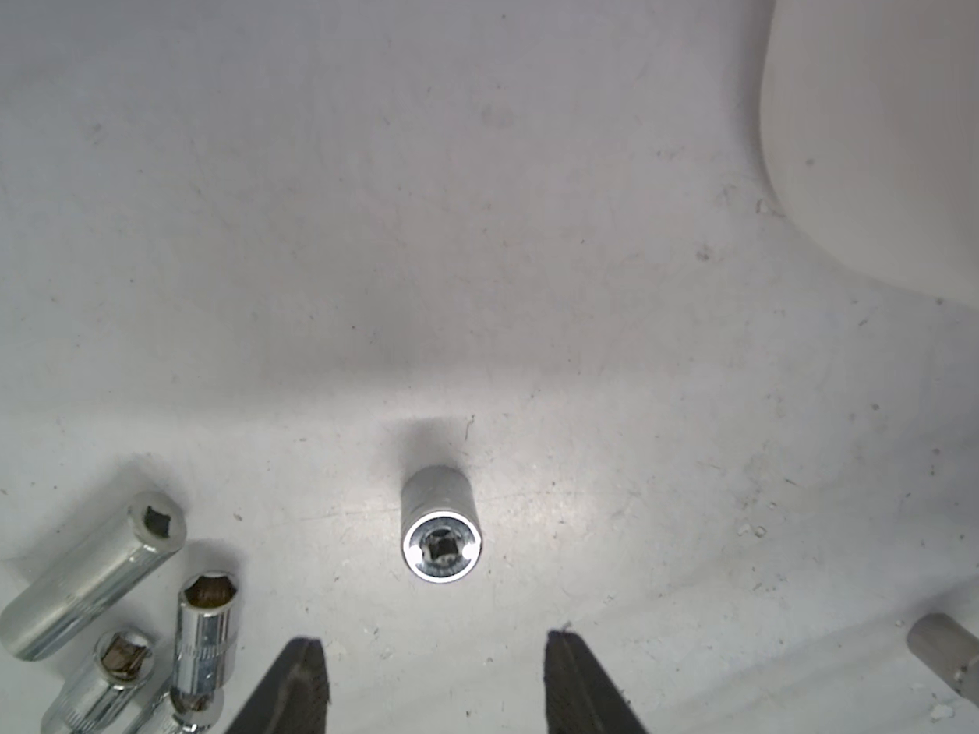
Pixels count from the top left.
> How much approach distance remains between the fingertips and the upright socket at pixel (440, 538)?
A) 1.5cm
B) 3.2cm
B
> Please say distance from gripper finger tip until the box at pixel (911, 132).
A) 4.2cm
B) 11.0cm
C) 6.8cm
B
> If the jaws kept going straight ahead, would they pass within 2cm of the upright socket at pixel (440, 538)?
A) Yes
B) No
A
